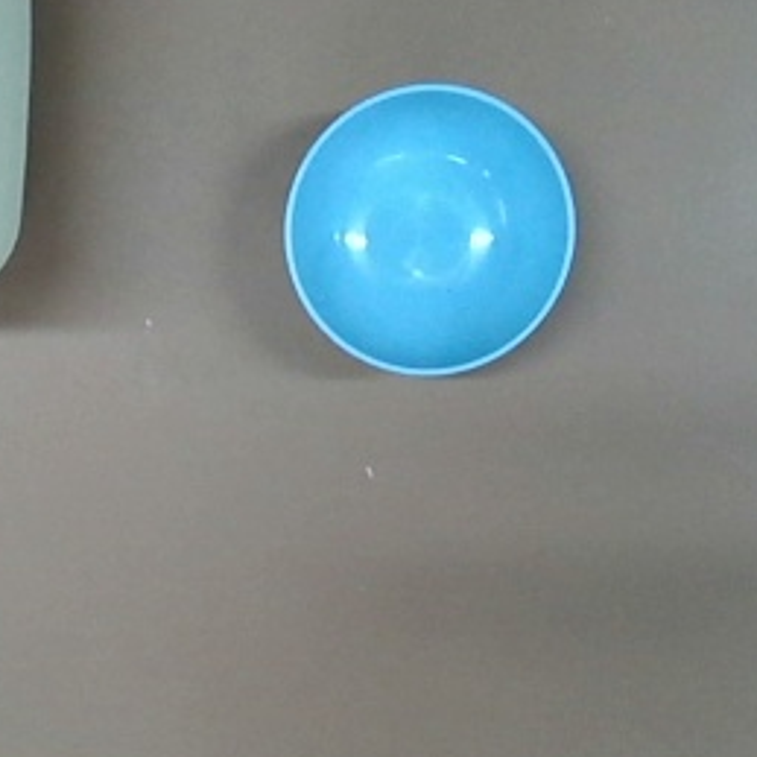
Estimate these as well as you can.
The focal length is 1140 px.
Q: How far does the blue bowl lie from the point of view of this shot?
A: 0.570m.
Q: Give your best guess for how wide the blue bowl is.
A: 0.137m.
